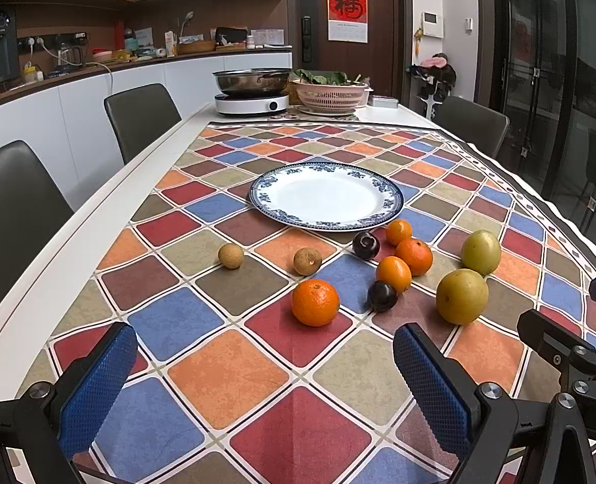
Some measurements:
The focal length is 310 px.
Query: So which is further, the fruits at (x=315, y=303) or the plate at (x=258, y=199)?
a) the fruits b) the plate
Result: b
Query: I'm wondering how far the tablecloth at (x=228, y=369) is from the point at (x=339, y=240).
a) 20.1 centimeters b) 35.4 centimeters
Result: a
Query: For this image, determine the depth of the tablecloth at (x=228, y=369).
a) 33.8 centimeters b) 21.5 centimeters
Result: b
Query: Between the point at (x=301, y=445) and the fruits at (x=315, y=303), how far is it?
a) 5.9 centimeters b) 10.9 centimeters c) 3.2 centimeters
Result: b
